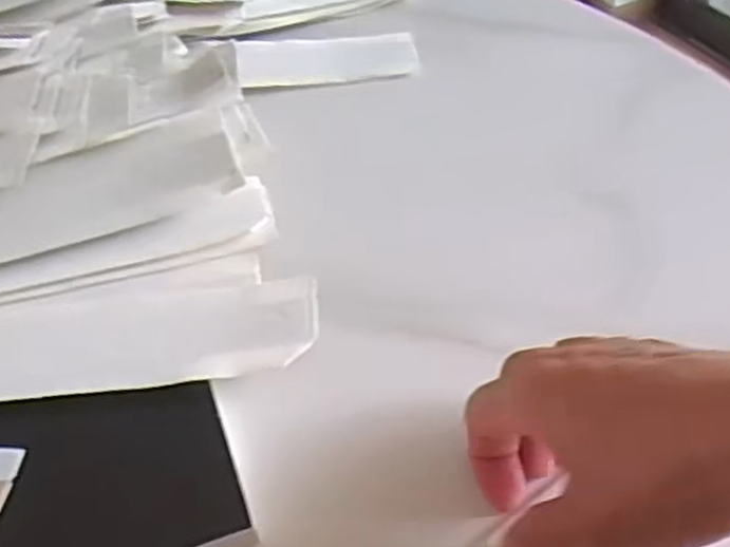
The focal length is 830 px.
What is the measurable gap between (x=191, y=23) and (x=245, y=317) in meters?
0.307

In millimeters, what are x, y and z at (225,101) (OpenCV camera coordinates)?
(-87, -107, 513)

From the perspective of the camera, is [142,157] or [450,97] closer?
[142,157]

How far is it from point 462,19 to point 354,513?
0.435m

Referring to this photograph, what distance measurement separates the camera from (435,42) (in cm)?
64.0

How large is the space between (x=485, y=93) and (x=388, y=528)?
33.7 centimetres

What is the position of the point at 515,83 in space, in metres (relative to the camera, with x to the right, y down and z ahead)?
(0.105, -0.133, 0.587)

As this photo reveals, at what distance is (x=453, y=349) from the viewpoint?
412 millimetres

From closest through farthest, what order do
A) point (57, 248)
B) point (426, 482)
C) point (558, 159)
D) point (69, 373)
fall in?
1. point (426, 482)
2. point (69, 373)
3. point (57, 248)
4. point (558, 159)

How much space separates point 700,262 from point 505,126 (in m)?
0.159

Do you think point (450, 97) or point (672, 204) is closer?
point (672, 204)

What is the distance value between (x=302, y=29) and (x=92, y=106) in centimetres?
22.4

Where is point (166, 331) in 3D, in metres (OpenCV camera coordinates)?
(-0.103, 0.030, 0.424)

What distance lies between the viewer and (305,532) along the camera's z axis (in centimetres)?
35.5

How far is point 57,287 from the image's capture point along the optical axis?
0.448 m

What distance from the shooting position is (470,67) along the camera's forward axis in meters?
0.606

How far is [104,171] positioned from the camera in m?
0.471

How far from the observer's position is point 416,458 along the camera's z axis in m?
0.377

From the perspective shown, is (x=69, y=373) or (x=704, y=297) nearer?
(x=69, y=373)

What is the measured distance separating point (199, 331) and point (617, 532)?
0.230 metres

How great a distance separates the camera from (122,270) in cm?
46.0

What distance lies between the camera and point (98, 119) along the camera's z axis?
48.2 cm

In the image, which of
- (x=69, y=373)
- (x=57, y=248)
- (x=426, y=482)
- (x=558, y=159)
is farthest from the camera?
(x=558, y=159)
